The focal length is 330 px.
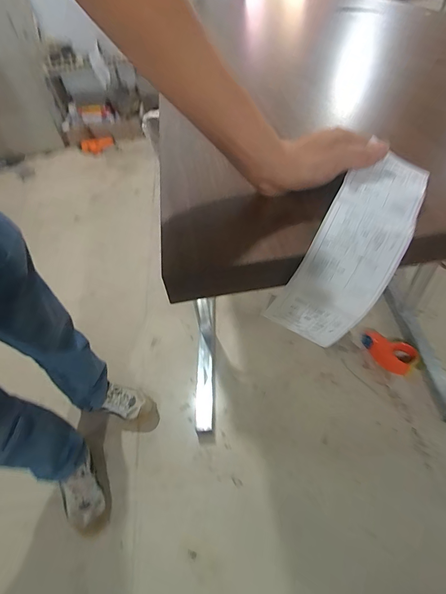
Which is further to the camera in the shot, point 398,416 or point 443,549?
point 398,416

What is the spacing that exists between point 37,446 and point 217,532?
1.626 ft

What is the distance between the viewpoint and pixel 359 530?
81.0 centimetres

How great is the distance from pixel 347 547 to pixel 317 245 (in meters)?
0.84

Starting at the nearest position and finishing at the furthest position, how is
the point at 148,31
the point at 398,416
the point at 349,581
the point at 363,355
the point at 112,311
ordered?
the point at 148,31
the point at 349,581
the point at 398,416
the point at 363,355
the point at 112,311

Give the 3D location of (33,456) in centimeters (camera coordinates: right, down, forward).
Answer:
(-43.5, 36.8, 75.3)

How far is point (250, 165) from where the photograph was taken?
0.34 meters

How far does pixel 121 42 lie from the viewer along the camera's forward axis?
0.30 metres

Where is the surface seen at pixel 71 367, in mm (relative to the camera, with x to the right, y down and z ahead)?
(-385, 179, 833)

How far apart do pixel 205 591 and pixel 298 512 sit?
28.3 cm

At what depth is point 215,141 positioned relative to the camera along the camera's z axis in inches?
13.70

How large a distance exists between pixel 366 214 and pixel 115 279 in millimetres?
1286

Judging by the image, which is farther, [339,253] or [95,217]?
[95,217]

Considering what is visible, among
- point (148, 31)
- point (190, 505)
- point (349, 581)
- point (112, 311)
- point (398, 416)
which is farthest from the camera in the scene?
point (112, 311)

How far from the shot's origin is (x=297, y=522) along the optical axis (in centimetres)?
83.8

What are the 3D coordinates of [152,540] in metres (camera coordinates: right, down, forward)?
(-0.177, 0.608, 0.816)

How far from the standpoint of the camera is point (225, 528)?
0.85 metres

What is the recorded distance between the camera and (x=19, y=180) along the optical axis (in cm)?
223.7

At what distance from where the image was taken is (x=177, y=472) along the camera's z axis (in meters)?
0.95

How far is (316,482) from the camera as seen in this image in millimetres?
876

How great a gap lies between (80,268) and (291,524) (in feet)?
4.13

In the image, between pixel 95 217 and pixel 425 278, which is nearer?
pixel 425 278

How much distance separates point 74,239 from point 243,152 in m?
1.53
